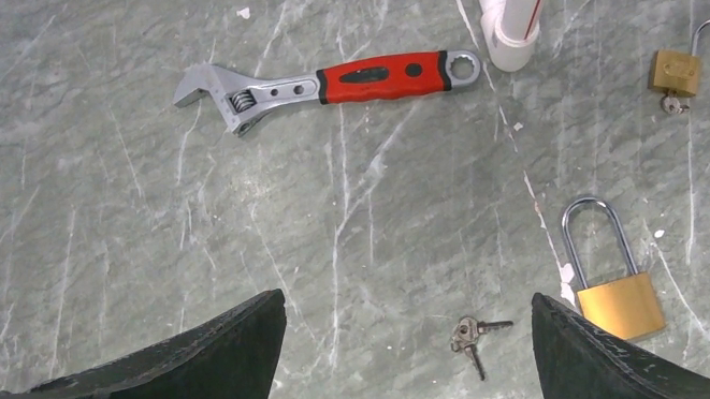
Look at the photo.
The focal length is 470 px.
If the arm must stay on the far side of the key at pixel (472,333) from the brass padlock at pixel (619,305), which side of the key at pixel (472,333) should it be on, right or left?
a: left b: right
a

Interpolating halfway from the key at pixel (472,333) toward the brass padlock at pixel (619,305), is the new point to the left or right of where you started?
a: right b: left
a

